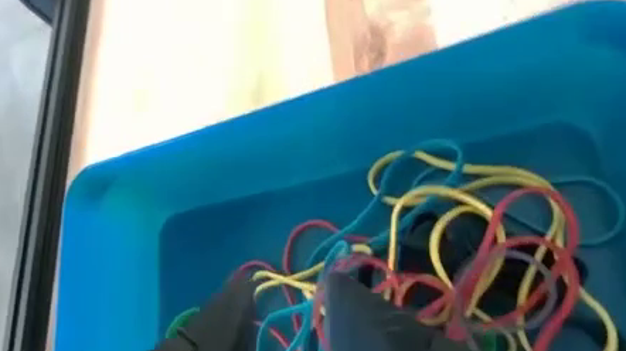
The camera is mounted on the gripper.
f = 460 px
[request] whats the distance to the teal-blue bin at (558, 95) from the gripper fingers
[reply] 160 millimetres
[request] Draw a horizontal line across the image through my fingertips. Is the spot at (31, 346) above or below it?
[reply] below
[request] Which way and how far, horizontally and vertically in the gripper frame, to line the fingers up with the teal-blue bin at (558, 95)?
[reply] right: 119 millimetres, up: 36 millimetres
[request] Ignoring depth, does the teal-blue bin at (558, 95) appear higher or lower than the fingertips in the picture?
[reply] higher
